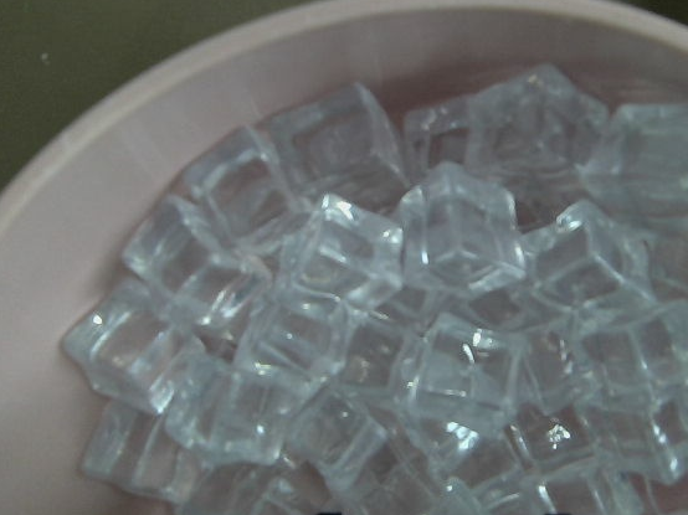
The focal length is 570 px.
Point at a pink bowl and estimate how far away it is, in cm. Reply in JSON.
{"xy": [419, 44], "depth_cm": 14.3}
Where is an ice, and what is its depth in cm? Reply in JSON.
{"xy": [129, 351], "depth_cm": 14.2}
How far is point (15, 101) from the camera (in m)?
0.18
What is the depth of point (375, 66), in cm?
14.3
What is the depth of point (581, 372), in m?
0.15
